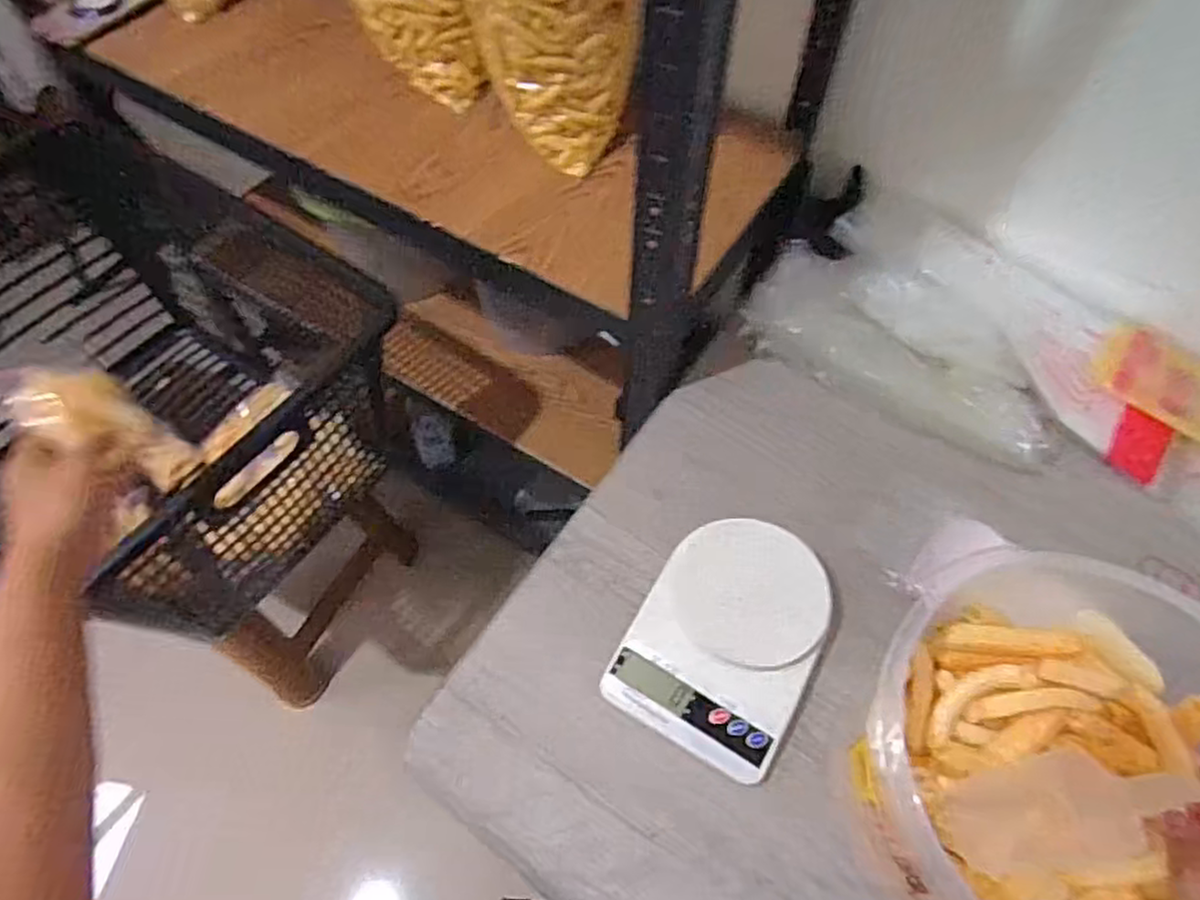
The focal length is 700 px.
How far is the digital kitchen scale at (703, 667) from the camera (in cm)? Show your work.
Opposite edges: (791, 531), (672, 743)
Physical size ≈ 18.5 cm
Apparent size = √((791 - 672)² + (743 - 531)²) = 243 px
Distance from the camera = focal length × physical size / apparent size = 700 × 18.5 / 243 = 53.3 cm
